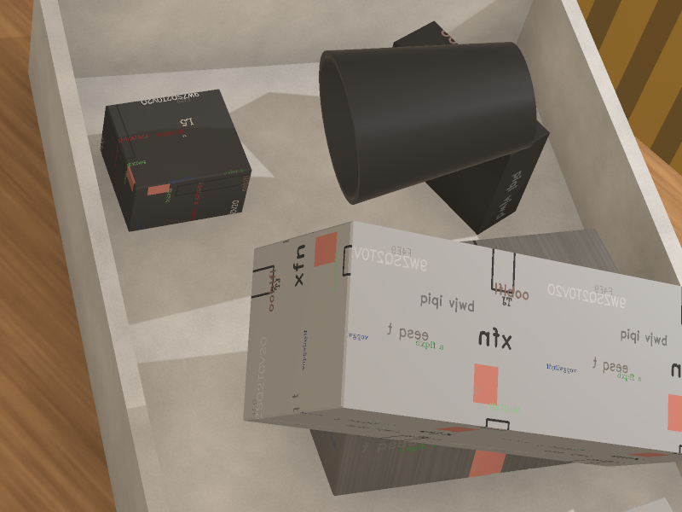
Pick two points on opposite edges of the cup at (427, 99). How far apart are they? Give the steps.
Real size ≈ 6.6 cm
Edge pixels: (420, 46), (438, 176)
Size in the image = sqrt((438 - 420)^2 + (176 - 46)^2) = 131 px
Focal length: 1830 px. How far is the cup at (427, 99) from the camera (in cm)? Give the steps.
Depth = focal length * real size / size in the image = 1830 * 6.6 / 131 = 92.2 cm
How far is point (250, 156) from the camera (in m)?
1.02
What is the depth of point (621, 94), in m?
1.33
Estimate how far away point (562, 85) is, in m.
1.04
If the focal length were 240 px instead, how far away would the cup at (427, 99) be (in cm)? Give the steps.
Depth = focal length * real size / size in the image = 240 * 6.6 / 131 = 12.1 cm
